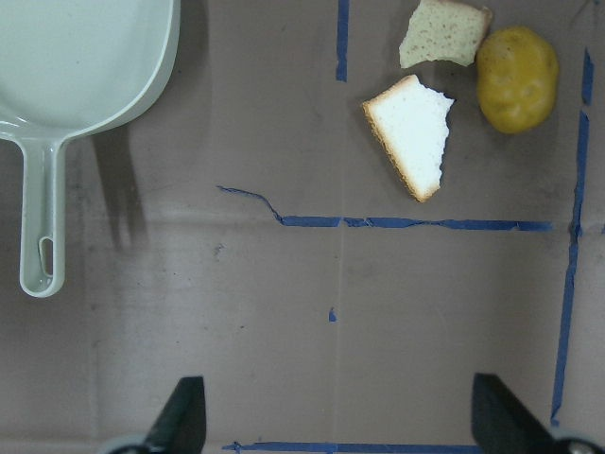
Query: If the end effector travels 20 centimetres straight along where it's pointed, does it stop short of the pale green dustpan? True or false?
Result: True.
Query: If the end effector travels 40 centimetres straight along where it's pointed, does it stop short of the yellow-brown potato? True or false?
Result: False.
Query: Tell me if the yellow-brown potato is further right than the fingers. True or false?
Result: True.
Query: gripper to the pale green dustpan: go left or go right? Tell me briefly.
Result: Left!
